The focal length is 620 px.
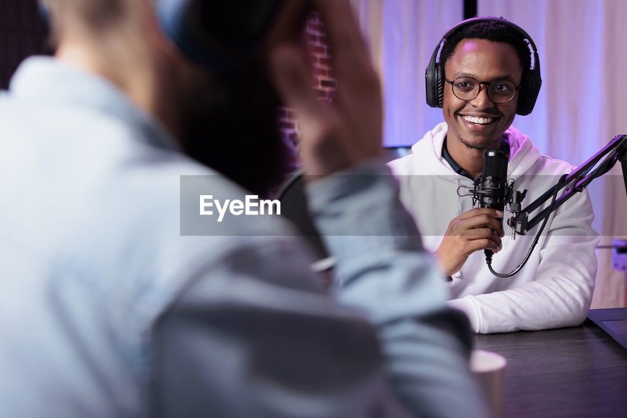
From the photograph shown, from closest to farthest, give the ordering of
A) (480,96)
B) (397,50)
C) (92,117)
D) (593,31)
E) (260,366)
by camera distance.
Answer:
(260,366) < (92,117) < (480,96) < (593,31) < (397,50)

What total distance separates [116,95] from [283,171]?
0.20 m

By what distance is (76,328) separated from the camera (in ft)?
1.19

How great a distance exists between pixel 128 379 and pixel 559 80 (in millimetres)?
3664

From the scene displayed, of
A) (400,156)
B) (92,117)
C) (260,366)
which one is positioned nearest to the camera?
(260,366)

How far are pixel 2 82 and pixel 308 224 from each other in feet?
12.0

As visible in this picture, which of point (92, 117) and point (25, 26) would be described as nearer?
point (92, 117)

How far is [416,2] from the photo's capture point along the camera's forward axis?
4230 millimetres

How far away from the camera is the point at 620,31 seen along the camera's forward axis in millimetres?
3361

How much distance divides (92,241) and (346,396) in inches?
6.9

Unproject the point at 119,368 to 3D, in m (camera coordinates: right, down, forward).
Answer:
(-0.11, 0.09, 0.36)

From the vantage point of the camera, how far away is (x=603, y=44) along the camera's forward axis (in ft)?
11.2

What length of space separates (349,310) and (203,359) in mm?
98

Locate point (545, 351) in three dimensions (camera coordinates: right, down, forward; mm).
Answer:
(393, 242, 1063)

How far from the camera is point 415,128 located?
14.0 feet

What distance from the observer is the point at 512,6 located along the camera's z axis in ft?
12.4

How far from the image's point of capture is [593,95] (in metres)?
3.48

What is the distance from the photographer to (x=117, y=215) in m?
0.37

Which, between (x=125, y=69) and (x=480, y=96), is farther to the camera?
(x=480, y=96)

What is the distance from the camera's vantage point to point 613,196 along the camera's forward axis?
11.1ft

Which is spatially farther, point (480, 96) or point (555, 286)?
point (480, 96)

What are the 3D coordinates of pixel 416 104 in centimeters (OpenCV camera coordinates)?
(70, -71, 425)

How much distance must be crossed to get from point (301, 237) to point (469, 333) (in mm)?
470
